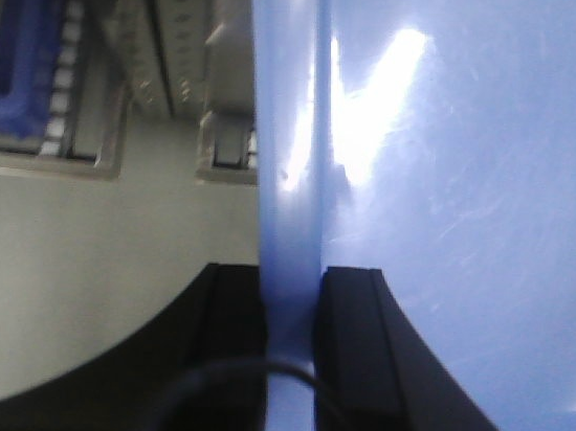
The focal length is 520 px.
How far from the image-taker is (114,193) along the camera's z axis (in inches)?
41.21

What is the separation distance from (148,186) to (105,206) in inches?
3.61

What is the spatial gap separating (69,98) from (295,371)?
92.9 cm

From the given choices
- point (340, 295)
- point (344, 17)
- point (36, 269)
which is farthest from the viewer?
point (36, 269)

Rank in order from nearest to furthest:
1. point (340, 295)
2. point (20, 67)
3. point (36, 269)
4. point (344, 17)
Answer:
point (340, 295) < point (344, 17) < point (20, 67) < point (36, 269)

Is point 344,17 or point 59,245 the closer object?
point 344,17

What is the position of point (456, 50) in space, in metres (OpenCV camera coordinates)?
(0.060, -0.059, 0.185)

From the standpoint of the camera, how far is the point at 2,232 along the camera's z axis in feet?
3.297

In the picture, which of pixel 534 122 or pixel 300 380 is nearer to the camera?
pixel 300 380

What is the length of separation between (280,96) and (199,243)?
0.965 m

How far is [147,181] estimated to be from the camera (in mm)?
1056

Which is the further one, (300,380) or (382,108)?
(382,108)

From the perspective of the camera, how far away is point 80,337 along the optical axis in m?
1.039

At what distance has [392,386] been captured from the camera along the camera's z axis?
0.077 metres

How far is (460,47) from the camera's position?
0.185 metres

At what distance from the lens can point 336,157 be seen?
7.16 inches

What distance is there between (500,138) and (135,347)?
15.9 centimetres

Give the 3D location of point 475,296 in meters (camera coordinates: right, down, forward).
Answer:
(0.071, 0.031, 0.200)

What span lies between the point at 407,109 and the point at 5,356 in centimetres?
106.6

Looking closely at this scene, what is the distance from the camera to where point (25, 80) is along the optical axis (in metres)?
0.706

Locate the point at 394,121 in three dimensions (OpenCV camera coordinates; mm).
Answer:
(37, -33, 182)

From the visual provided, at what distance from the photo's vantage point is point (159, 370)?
0.244 ft

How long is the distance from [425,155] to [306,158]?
0.088 meters
